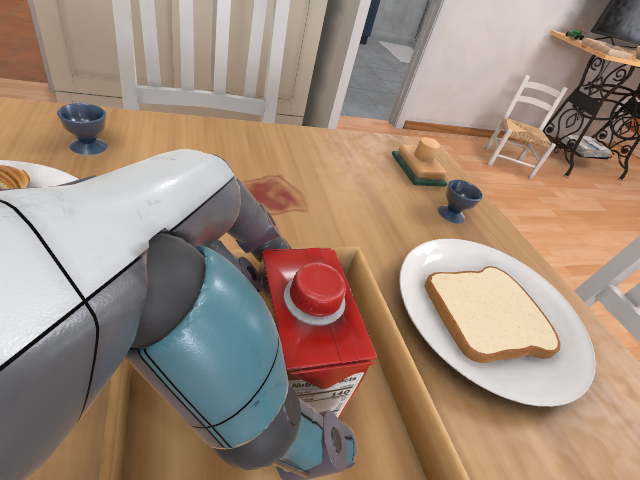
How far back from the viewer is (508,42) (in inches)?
95.06

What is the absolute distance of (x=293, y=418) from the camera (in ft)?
0.391

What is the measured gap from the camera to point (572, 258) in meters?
1.913

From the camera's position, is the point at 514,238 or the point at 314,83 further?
the point at 314,83

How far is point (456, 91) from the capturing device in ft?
8.429

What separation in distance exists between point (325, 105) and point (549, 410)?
5.045 feet

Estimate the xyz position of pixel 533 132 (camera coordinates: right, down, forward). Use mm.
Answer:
(1407, -709, 2460)

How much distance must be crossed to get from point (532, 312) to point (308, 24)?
1.476 m

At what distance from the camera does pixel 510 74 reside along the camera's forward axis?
101.75 inches

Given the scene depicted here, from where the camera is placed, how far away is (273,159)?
1.717 feet

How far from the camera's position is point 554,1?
7.555ft

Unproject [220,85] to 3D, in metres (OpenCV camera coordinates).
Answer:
(-0.276, -0.428, 1.034)

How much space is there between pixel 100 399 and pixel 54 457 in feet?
0.124

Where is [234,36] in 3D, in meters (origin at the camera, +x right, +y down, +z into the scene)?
(-0.335, -0.798, 1.463)

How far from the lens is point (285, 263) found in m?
0.205

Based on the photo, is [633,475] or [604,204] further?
[604,204]

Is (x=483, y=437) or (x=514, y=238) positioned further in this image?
(x=514, y=238)

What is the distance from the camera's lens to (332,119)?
160.5 cm

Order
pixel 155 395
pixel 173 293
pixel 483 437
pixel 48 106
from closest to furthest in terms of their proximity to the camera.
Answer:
pixel 173 293
pixel 155 395
pixel 483 437
pixel 48 106

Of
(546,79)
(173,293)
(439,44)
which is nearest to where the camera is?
(173,293)

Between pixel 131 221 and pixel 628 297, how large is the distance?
0.974 metres

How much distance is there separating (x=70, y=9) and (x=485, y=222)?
5.013 ft

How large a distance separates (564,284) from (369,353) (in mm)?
402
